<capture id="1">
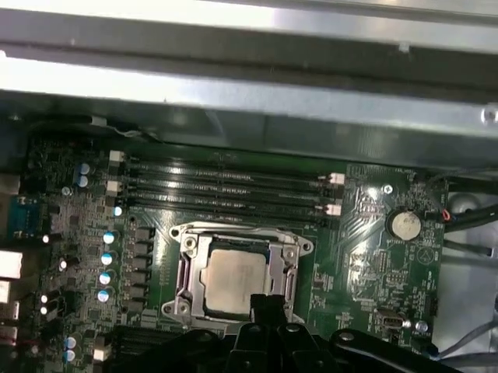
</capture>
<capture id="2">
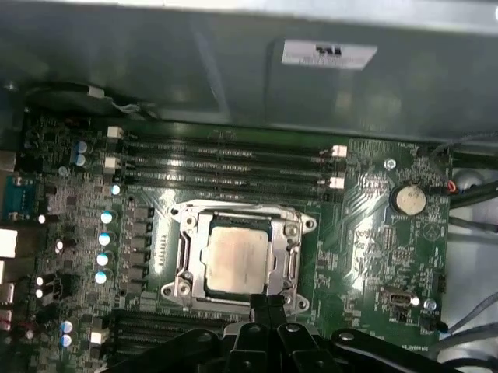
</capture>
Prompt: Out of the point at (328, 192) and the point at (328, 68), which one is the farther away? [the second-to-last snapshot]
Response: point at (328, 192)

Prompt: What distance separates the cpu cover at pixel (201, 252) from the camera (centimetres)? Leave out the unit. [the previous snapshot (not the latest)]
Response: 21.4

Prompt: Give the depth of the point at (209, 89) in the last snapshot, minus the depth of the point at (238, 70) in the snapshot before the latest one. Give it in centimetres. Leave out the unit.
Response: 8.5

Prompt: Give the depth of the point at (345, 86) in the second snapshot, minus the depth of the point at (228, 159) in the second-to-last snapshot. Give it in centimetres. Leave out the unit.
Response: -8.6

